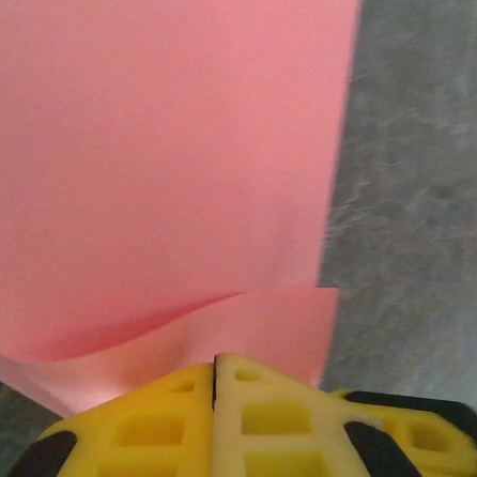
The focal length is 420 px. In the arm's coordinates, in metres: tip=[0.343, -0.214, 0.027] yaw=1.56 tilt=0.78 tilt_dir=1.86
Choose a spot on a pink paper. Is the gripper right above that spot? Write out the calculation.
Pink paper: pixel (143, 113)
Where the gripper would land: (184, 353)
Gap right in the picture: about -0.007 m
Gap up in the picture: about 0.058 m
Picture right, in the arm's axes = (cos(yaw), sin(yaw)) = (cos(1.56), sin(1.56)) = (0.011, 1.000)
Picture up, in the arm's axes = (-sin(yaw), cos(yaw)) = (-1.000, 0.011)
Move = gap right * picture right + gap up * picture up = -0.007 * (0.011, 1.000) + 0.058 * (-1.000, 0.011) = (-0.058, -0.006) m
New position = tip + move = (0.343, -0.214) + (-0.058, -0.006) = (0.285, -0.220) m
Length of the move = sqrt((-0.058)^2 + (-0.006)^2) = 0.058 m
Lined up (within 0.02 m)? 0.058 >= 0.02, so no
